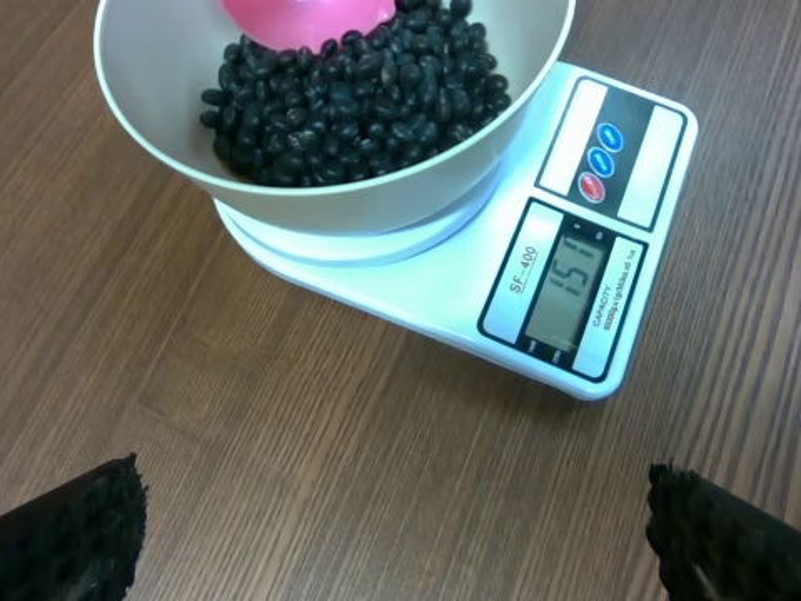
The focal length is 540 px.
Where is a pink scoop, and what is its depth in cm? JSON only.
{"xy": [286, 24], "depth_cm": 23.6}
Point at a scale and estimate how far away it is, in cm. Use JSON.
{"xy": [516, 277], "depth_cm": 23.0}
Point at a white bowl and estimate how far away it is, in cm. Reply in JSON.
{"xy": [164, 39], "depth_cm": 21.8}
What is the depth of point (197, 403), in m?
0.246
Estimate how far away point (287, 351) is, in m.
0.251
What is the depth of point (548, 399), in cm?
23.3
